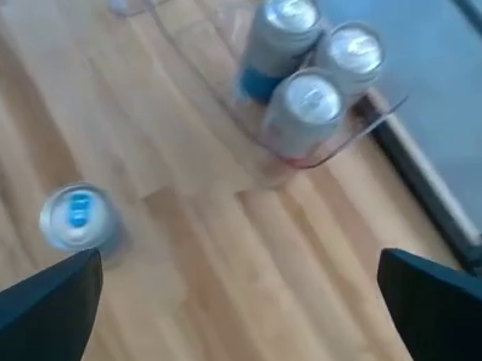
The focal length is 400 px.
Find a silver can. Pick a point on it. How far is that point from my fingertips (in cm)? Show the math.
Where the fingertips would meet: pixel (246, 265), depth: about 10.9 cm
Silver can: pixel (351, 51), depth: about 35.5 cm
Ahead = object depth - fingertip depth = 35.5 - 10.9 = 24.6 cm
Right of the fingertips: about 11.8 cm
Down from the fingertips: about -15.0 cm
Straight-line distance = sqrt(ahead^2 + right^2 + down^2) = sqrt(24.6^2 + 11.8^2 + (-15.0)^2) = 31.1 cm
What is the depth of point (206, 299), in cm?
40.7
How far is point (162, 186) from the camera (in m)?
0.435
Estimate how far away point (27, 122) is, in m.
0.440
